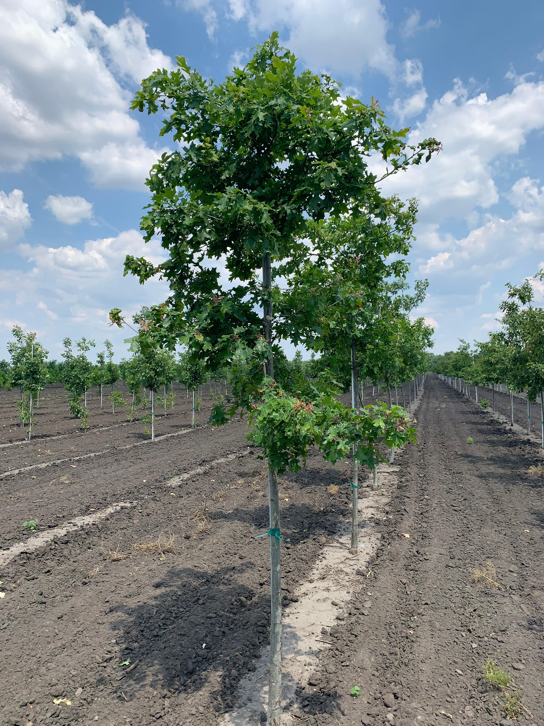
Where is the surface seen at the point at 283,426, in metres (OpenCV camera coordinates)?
(0.10, 0.55, 3.57)

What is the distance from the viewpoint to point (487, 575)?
6.95m

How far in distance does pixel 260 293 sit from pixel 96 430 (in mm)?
23143

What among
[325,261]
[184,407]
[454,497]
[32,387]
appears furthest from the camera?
[184,407]

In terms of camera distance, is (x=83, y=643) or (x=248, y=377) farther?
(x=83, y=643)

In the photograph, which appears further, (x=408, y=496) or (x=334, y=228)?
(x=408, y=496)

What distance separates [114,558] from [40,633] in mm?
2218

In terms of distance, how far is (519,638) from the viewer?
17.6 ft

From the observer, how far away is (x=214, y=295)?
427 centimetres

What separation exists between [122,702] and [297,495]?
301 inches

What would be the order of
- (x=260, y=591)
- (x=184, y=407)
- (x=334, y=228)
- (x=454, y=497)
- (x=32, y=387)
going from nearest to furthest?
(x=260, y=591)
(x=334, y=228)
(x=454, y=497)
(x=32, y=387)
(x=184, y=407)

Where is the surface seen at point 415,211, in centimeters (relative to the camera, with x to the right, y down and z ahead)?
(309, -327, 888)

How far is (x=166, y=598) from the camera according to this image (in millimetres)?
6484

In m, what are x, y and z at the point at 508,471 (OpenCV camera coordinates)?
(8.12, 3.71, 14.15)

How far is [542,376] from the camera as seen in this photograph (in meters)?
13.9

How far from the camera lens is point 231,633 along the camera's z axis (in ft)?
18.7

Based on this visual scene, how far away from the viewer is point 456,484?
496 inches

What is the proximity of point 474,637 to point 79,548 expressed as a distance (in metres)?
7.33

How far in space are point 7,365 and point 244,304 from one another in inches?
2330

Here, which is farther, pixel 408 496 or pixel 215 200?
pixel 408 496

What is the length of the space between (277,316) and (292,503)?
773 cm

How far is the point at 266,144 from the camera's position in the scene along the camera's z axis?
437 centimetres

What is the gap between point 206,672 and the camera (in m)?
4.99
